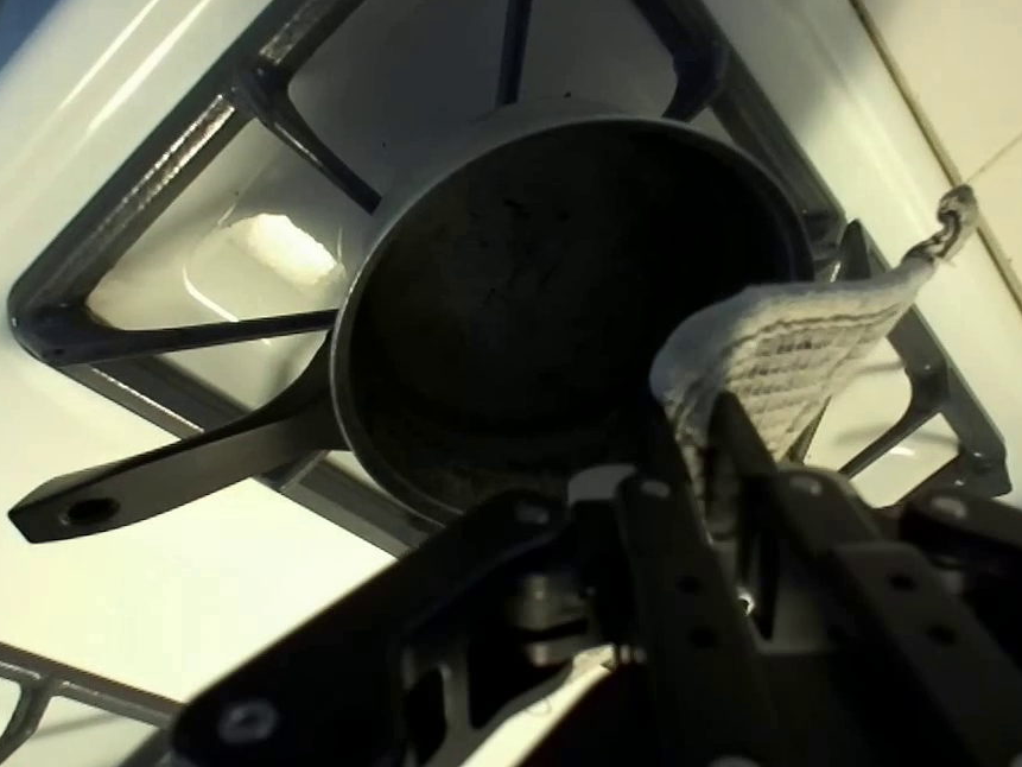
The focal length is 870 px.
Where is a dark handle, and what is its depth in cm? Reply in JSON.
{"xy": [114, 495], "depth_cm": 27.6}
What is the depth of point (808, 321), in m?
0.17
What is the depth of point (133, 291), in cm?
33.6
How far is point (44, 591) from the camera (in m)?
0.39
